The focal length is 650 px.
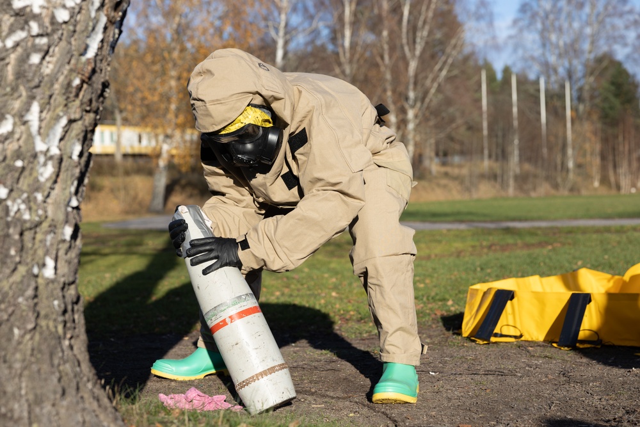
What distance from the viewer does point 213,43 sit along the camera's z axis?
25.7 meters

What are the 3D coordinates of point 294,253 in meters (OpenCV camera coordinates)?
(-0.12, 0.20, 3.18)

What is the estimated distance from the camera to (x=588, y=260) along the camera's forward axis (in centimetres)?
913

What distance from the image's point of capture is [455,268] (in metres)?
9.01

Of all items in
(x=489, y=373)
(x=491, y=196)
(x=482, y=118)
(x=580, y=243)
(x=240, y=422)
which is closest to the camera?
(x=240, y=422)

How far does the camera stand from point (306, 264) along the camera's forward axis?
10641 millimetres

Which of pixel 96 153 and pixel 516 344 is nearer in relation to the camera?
pixel 516 344

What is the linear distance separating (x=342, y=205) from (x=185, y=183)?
1180 inches

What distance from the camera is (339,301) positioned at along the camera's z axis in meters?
6.82

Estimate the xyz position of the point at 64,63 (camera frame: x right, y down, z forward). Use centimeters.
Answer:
(-86, -51, 218)

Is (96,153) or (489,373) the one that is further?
(96,153)

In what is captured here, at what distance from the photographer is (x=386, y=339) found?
11.0ft

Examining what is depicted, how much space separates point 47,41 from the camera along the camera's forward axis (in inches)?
83.8

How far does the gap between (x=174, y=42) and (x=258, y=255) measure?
2409 centimetres

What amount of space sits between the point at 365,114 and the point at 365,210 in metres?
0.56

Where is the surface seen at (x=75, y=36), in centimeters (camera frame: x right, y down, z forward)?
(-83, -60, 219)

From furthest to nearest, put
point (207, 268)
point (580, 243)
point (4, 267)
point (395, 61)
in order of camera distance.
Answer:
point (395, 61)
point (580, 243)
point (207, 268)
point (4, 267)

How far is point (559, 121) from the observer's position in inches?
1772

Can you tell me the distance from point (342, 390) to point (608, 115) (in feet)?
179

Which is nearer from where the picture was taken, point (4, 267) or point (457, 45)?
point (4, 267)

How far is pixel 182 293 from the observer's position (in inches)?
301

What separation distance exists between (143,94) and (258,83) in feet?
81.5

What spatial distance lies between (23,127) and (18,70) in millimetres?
187
